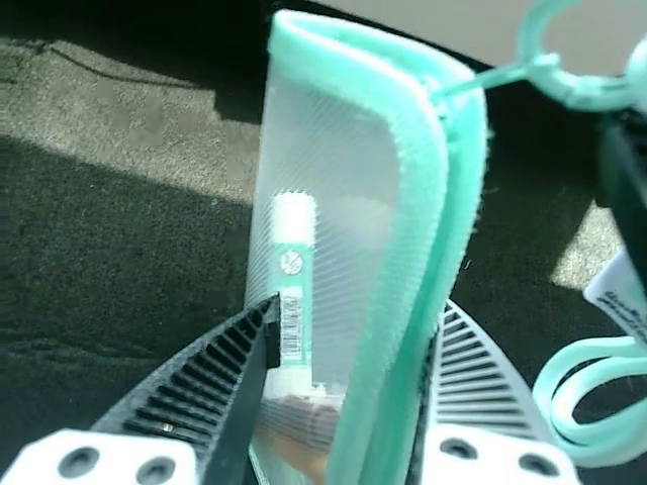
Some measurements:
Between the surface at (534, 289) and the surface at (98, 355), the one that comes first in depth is the surface at (98, 355).
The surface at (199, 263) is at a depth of 30 centimeters.
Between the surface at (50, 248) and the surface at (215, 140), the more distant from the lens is the surface at (215, 140).
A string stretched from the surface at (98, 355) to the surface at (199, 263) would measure 8 centimeters.
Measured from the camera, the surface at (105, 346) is 27 centimeters away.
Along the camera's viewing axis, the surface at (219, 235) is 31 centimeters out.
